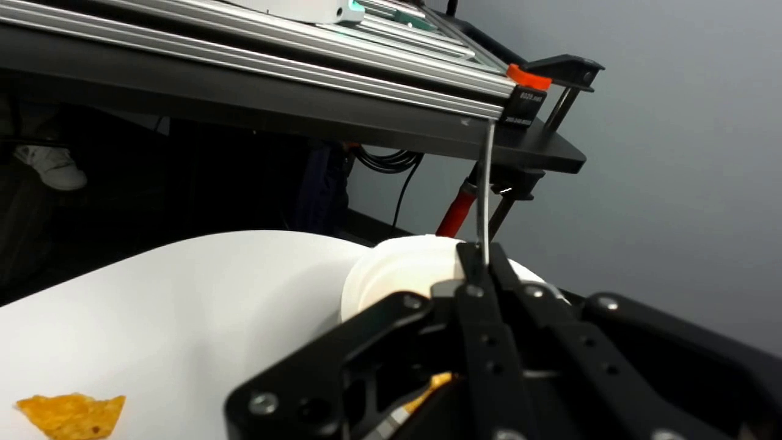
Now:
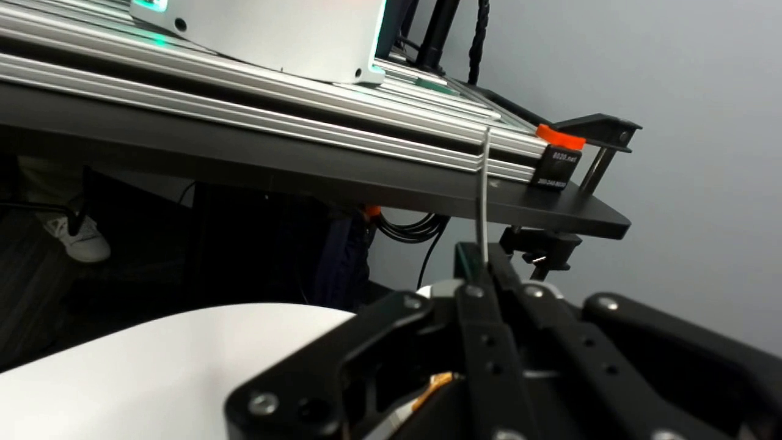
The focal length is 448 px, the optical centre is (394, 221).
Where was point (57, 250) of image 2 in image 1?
[32, 178]
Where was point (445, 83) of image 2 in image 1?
[423, 16]
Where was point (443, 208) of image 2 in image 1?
[422, 146]
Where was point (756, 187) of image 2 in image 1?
[721, 120]
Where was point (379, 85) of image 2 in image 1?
[359, 23]
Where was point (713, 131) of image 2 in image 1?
[687, 64]
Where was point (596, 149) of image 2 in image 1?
[561, 89]
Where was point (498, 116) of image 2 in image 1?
[473, 54]
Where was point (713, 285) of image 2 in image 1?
[672, 213]
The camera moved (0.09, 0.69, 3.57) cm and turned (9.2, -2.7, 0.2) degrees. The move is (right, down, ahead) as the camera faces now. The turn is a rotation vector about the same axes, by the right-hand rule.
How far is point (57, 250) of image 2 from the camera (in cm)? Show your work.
Same point in image 1: (32, 178)
Lens distortion: small
With the camera's turn undone = (32, 178) rotated by (-9.2, 2.7, -0.2) degrees = (66, 252)
Parallax in x = 66 - 57 = 9 px, too small to triangulate
Estimated depth: about 133.7 cm
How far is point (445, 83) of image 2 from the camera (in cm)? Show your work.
Same point in image 1: (423, 16)
Lens distortion: small
With the camera's turn undone = (423, 16) rotated by (-9.2, 2.7, -0.2) degrees = (441, 97)
Parallax in y = 97 - 83 = 14 px
Pixels from centre = 97 - 221 = -124 px
Depth = (focal length * move down - pixels from centre * move ahead) / parallax = (448 * 0.69 - (-124) * 3.57) / 14 = (309.12 - (-442.68)) / 14 = 751.8 / 14 = 53.7 cm
